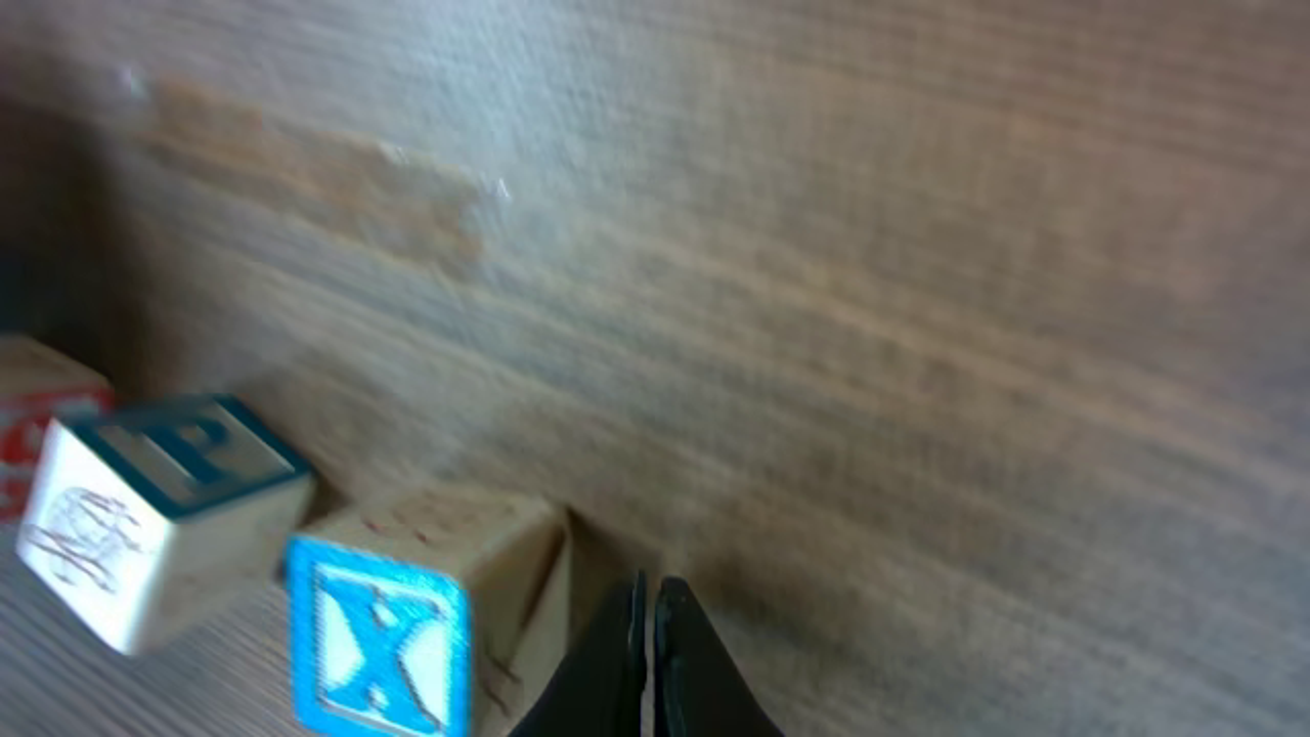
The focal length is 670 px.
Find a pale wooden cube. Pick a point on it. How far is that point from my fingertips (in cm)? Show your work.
Where the fingertips would meet: at (647, 610), depth ≈ 9.5 cm
Pale wooden cube: at (170, 490), depth ≈ 10.7 cm
Ahead = object depth − fingertip depth = 10.7 − 9.5 = 1.2 cm
Right of the fingertips ≈ -7.7 cm
Down from the fingertips ≈ -1.5 cm
Straight-line distance = √(ahead² + right² + down²) = √(1.2² + (-7.7)² + (-1.5)²) = 7.9 cm
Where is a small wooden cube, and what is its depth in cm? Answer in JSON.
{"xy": [52, 387], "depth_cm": 13.5}
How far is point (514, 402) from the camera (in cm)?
11.1
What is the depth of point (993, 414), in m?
0.087
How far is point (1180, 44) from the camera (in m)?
0.076
